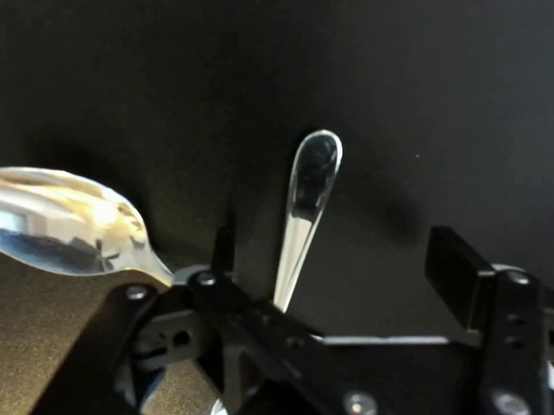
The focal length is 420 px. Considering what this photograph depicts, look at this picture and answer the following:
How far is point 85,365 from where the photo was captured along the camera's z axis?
8.4 centimetres

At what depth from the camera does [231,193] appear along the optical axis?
6.31 inches

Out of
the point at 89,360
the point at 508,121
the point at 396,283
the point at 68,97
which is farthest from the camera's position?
the point at 396,283

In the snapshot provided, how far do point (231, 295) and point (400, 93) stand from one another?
95mm

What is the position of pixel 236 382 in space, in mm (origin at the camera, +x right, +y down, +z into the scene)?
(-10, 42, 101)

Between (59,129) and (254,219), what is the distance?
0.252 feet

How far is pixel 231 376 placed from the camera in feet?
0.328

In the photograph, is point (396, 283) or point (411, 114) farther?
point (396, 283)

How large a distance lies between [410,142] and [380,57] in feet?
0.109

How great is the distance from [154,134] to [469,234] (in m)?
0.133

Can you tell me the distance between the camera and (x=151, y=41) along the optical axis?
137 millimetres

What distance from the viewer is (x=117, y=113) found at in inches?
5.66

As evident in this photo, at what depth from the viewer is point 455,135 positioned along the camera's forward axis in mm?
162

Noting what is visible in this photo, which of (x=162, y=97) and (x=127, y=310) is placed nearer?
(x=127, y=310)

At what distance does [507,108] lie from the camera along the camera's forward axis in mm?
161

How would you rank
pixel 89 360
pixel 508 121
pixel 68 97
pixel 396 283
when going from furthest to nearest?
pixel 396 283
pixel 508 121
pixel 68 97
pixel 89 360

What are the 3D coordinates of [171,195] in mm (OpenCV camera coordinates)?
(-40, -5, 157)

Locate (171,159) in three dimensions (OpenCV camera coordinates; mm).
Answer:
(-39, -18, 152)

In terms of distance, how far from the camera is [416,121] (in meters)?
0.158

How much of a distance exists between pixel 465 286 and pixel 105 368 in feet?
0.365

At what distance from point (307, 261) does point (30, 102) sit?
0.118 meters

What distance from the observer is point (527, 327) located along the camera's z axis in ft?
0.309
